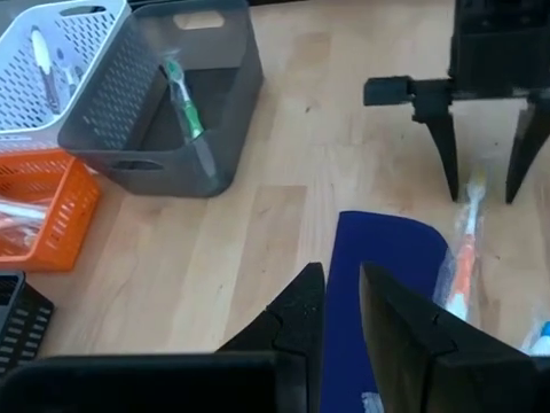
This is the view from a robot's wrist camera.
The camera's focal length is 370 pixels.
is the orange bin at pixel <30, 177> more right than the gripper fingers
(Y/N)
N
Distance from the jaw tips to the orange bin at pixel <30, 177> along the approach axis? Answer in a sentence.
The fingertips would come level with the orange bin at pixel <30, 177> after a forward move of 26.6 centimetres.
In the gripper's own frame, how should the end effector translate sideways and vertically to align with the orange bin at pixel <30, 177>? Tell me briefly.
Shift 29.1 centimetres left and 4.1 centimetres down.
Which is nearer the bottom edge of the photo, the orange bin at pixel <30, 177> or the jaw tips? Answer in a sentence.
The jaw tips are nearer the bottom of the photo than the orange bin at pixel <30, 177>.
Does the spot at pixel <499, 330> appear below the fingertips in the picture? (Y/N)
Y.
